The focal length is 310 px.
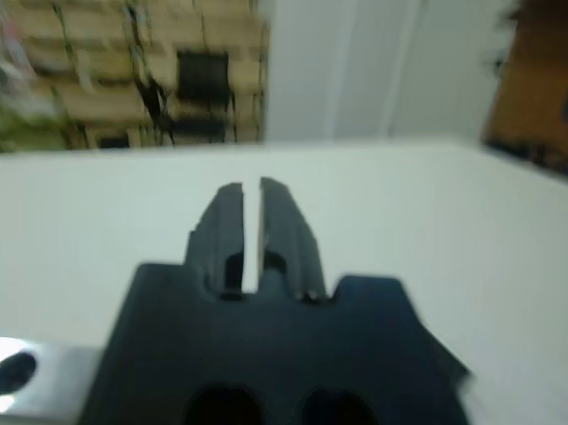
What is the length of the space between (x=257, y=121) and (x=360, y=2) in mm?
1304

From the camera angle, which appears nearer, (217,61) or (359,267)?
(359,267)

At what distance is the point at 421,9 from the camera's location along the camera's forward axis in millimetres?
2582

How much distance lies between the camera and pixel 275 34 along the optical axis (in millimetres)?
2583

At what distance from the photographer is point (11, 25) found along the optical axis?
6.704 ft

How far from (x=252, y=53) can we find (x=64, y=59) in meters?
1.60

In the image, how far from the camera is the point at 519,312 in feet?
1.07

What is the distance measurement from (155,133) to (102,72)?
2.299 feet

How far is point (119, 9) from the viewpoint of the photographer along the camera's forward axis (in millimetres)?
2388

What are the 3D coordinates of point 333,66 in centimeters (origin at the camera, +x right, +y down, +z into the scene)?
(43.1, -127.7, 274.1)

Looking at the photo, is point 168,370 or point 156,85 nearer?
point 168,370

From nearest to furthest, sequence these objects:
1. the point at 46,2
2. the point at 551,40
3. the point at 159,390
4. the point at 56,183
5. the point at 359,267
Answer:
the point at 159,390 → the point at 359,267 → the point at 56,183 → the point at 551,40 → the point at 46,2

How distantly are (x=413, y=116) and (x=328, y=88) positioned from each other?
0.77 m

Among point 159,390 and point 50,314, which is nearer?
point 159,390

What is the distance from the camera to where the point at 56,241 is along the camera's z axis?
331 mm

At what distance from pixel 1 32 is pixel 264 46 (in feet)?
6.77

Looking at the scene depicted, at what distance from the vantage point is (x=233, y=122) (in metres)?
2.97

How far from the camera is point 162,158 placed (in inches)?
23.09

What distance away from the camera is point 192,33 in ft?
8.24

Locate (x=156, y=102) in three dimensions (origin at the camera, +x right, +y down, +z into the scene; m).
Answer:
(-1.010, -0.879, 2.338)

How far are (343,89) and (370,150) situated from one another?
7.615ft

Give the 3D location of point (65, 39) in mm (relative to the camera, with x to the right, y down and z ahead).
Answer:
(-1779, -1421, 2317)

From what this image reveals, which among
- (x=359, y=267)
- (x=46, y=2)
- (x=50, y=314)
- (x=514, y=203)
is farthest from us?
(x=46, y=2)
